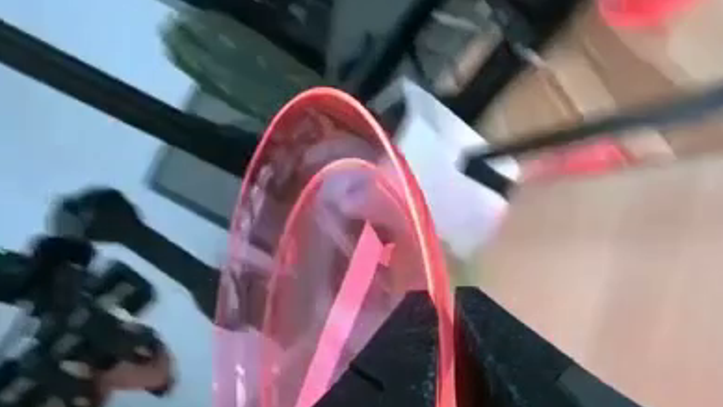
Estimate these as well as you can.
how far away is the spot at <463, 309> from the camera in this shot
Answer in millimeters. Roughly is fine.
93mm
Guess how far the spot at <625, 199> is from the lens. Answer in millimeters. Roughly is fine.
245mm
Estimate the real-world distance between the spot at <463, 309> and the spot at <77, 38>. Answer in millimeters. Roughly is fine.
3617mm
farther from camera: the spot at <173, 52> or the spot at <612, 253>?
the spot at <173, 52>
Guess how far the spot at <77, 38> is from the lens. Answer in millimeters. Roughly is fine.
3252mm
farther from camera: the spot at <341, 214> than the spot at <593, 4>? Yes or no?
no
